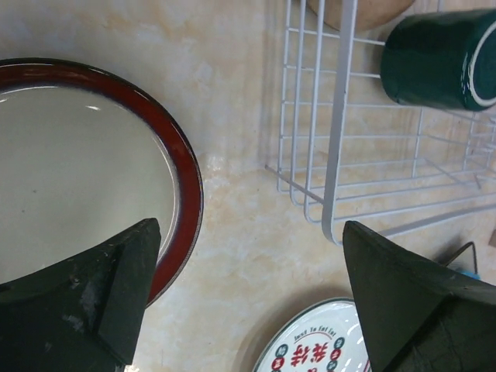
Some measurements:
(1) To centre the dish rack at <390, 166> in the frame, would a left or right pan of the camera help?
Solution: Right.
(2) Turn this photo upside down. Is the dark green mug at <452, 52> then to the left or right of the gripper?
Solution: Left.
(3) To tow the dark green mug at <452, 52> toward the nearer side edge of the picture, do you pull it left?
Solution: No.
